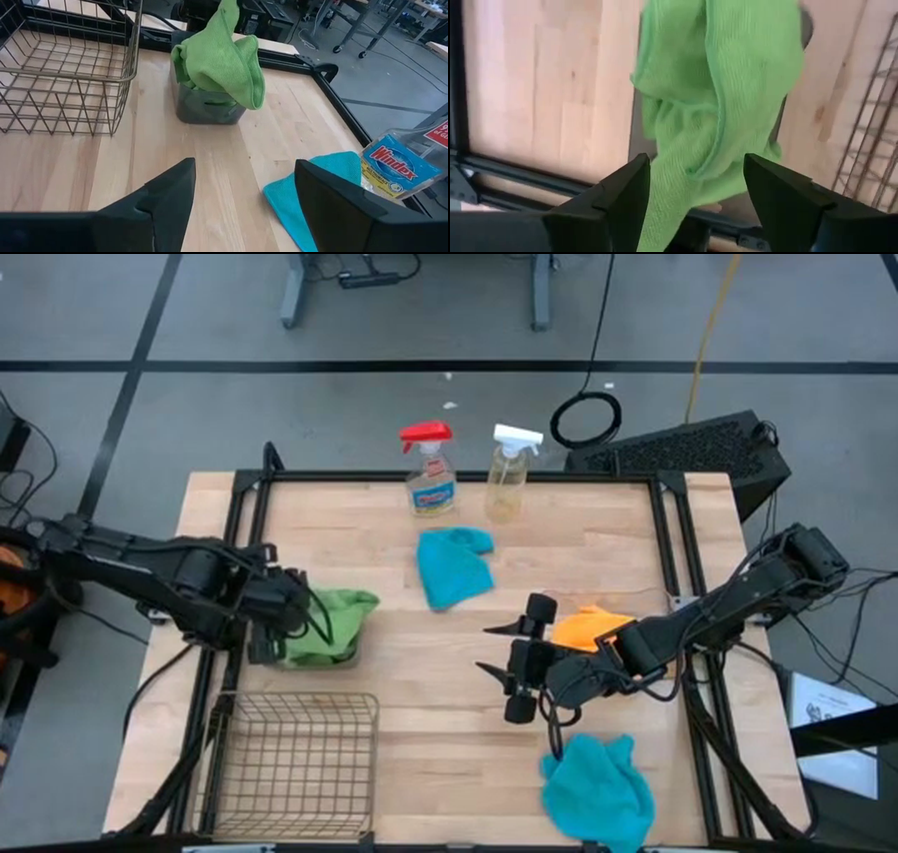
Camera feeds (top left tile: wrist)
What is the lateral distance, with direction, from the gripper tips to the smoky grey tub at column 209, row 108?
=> left: 1.5 in
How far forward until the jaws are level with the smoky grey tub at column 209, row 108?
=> approx. 10.7 in
